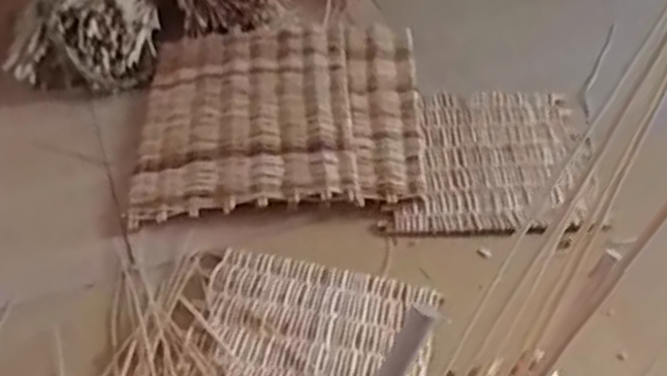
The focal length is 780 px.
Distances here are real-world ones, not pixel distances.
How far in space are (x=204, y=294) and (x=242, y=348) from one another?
0.107m

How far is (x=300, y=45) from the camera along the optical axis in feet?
4.570

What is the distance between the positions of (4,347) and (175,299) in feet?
0.799

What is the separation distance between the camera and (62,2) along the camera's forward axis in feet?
4.314

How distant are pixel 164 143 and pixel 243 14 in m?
0.299

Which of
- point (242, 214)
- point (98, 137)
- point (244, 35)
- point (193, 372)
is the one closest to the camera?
point (193, 372)

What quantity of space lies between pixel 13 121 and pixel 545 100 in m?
0.886

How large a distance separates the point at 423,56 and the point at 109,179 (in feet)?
2.011

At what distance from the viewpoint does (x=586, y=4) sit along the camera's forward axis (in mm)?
1542

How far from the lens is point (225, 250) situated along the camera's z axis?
3.744 feet

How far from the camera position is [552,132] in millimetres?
1282

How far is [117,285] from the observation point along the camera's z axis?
110.6 centimetres

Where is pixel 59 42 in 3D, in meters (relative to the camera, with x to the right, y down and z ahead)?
(-0.468, -0.247, 1.330)

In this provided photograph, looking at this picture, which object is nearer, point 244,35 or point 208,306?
point 208,306

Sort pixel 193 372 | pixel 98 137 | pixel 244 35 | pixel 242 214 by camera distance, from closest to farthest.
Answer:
pixel 193 372
pixel 242 214
pixel 98 137
pixel 244 35

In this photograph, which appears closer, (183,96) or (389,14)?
(183,96)

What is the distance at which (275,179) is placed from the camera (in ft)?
3.895

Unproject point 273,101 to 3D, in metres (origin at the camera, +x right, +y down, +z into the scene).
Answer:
(-0.102, -0.145, 1.320)

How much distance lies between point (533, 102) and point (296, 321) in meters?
0.561

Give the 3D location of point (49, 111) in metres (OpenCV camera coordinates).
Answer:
(-0.484, -0.131, 1.321)

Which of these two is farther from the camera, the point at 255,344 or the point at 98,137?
the point at 98,137

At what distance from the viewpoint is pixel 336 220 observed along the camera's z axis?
46.73 inches

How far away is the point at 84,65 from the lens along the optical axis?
1346 millimetres
